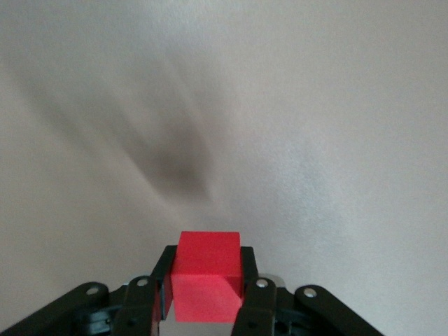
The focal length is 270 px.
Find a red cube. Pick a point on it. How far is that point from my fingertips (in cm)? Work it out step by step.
Where the fingertips would meet: pixel (209, 273), depth ≈ 16.4 cm
Red cube: pixel (206, 272), depth ≈ 12.8 cm
Ahead = object depth − fingertip depth = 12.8 − 16.4 = -3.6 cm
Right of the fingertips ≈ 0.1 cm
Down from the fingertips ≈ -1.4 cm
Straight-line distance = √(ahead² + right² + down²) = √((-3.6)² + 0.1² + (-1.4)²) = 3.9 cm
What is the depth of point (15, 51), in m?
0.18
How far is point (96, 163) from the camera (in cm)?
21.2
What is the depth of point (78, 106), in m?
0.20
